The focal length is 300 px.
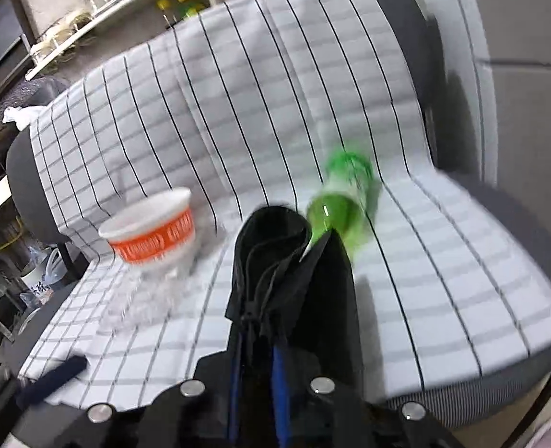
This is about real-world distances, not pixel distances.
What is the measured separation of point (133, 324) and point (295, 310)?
0.887ft

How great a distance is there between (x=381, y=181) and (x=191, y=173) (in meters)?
0.300

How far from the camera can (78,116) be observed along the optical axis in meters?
0.418

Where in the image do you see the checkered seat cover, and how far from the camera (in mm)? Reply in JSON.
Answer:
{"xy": [445, 282], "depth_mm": 232}

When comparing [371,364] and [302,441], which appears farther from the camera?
[371,364]

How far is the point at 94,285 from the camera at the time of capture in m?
0.459

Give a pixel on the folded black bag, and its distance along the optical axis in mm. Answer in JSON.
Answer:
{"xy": [292, 282], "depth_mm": 138}

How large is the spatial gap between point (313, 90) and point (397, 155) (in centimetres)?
16.1

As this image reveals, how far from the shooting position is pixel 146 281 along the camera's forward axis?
39.1cm

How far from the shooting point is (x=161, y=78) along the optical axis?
39.8 centimetres

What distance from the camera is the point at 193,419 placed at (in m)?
0.062

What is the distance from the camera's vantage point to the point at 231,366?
0.272 ft

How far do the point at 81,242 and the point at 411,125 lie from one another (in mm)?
636

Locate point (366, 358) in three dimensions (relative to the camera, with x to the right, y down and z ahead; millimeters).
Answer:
(70, 97, 197)

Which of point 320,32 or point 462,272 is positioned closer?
point 462,272

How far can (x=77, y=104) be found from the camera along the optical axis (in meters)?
0.414

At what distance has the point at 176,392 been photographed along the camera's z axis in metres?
0.069

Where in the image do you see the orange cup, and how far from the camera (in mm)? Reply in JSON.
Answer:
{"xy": [153, 234], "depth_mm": 345}

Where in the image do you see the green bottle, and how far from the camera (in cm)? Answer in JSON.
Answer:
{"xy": [342, 205], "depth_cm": 30.7}

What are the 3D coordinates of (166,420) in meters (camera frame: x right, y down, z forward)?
(-0.026, 0.047, 0.057)
